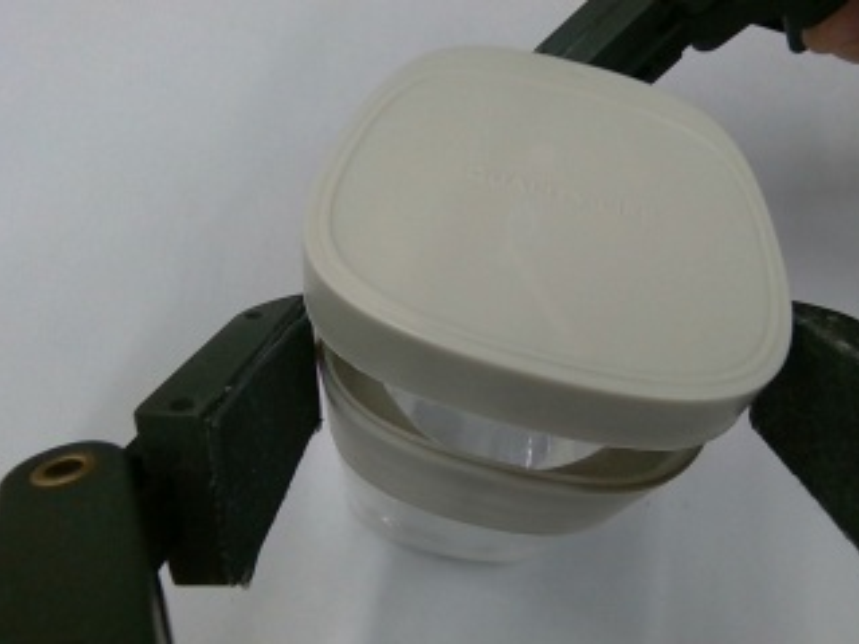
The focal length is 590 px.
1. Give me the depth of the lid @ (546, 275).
about 7.8 cm
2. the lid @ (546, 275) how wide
about 6.7 cm
